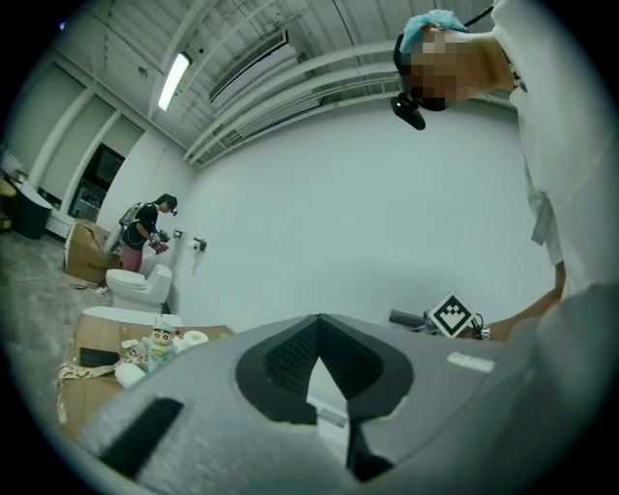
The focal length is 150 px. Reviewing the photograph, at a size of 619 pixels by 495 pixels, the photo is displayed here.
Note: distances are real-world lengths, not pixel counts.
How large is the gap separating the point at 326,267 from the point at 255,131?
1.988 meters

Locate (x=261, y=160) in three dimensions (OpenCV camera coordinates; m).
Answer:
(-0.531, -0.828, 1.303)

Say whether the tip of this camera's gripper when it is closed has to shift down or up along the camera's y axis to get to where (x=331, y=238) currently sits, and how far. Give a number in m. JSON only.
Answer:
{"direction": "up", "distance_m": 0.077}

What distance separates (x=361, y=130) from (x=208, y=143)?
2.398m

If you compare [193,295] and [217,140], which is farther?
[217,140]

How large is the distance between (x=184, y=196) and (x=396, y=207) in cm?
366.8

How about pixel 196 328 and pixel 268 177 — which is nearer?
pixel 196 328

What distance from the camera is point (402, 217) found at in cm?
57.2

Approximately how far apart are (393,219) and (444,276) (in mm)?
311

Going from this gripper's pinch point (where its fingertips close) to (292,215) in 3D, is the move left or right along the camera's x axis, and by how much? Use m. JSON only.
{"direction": "left", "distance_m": 0.139}

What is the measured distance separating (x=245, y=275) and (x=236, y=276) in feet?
0.315

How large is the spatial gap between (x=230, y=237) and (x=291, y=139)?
1.053 metres

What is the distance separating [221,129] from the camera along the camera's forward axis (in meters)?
1.571

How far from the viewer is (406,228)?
551 mm

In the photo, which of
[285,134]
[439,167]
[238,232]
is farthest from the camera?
[285,134]

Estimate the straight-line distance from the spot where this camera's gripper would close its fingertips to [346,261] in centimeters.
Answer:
52.8

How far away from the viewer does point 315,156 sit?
3.150 ft

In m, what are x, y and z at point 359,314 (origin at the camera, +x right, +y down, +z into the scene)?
(0.175, 0.282, 0.525)

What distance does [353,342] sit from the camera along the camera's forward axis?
72mm

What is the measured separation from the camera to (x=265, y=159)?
1.281 metres

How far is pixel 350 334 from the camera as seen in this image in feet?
0.255

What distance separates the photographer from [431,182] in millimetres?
554

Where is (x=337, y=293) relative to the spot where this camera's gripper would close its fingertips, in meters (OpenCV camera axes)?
(0.087, 0.159, 0.482)

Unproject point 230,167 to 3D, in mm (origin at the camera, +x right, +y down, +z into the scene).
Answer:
(-1116, -1007, 1657)

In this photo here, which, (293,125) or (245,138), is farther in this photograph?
(245,138)

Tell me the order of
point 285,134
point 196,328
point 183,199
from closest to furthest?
point 196,328 < point 285,134 < point 183,199

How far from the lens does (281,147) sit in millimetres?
1228
